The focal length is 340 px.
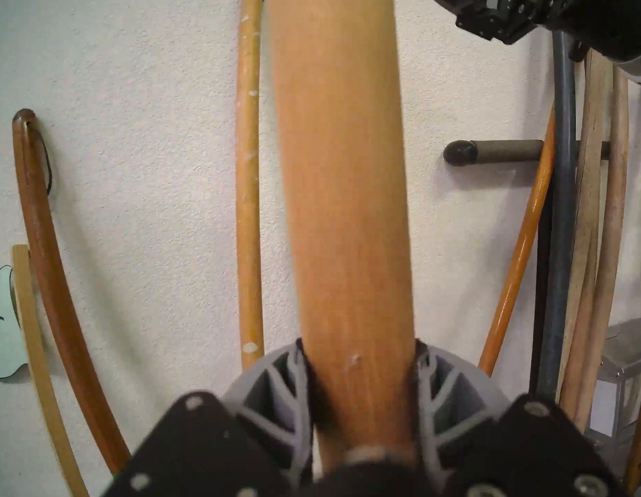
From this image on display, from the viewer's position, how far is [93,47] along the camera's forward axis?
356 mm

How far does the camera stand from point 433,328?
0.54 metres

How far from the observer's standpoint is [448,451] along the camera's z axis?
72mm

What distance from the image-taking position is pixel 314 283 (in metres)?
0.10

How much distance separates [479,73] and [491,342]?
0.40 m

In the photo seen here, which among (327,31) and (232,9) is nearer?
(327,31)

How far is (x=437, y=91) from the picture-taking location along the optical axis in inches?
18.03

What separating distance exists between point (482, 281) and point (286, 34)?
1.805 feet

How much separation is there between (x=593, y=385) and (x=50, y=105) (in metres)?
0.89

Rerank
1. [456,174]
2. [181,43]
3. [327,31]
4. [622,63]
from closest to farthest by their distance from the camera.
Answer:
1. [327,31]
2. [622,63]
3. [181,43]
4. [456,174]

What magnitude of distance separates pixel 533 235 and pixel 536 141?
0.506 feet

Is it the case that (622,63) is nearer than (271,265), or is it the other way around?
(622,63)

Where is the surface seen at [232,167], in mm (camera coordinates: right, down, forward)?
(-109, -100, 421)

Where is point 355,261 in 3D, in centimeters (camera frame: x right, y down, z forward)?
(0.9, 0.4, 9.4)

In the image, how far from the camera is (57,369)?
419mm

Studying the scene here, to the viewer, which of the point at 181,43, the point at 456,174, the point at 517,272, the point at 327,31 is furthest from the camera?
the point at 456,174

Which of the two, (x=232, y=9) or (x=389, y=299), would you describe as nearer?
(x=389, y=299)

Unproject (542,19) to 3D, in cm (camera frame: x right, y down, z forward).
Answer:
(14.4, -15.4, 18.5)

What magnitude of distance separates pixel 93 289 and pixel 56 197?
0.12m

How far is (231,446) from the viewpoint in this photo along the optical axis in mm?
69

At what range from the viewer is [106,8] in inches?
13.70

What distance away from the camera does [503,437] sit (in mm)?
64

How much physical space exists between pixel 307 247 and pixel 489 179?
0.50 metres
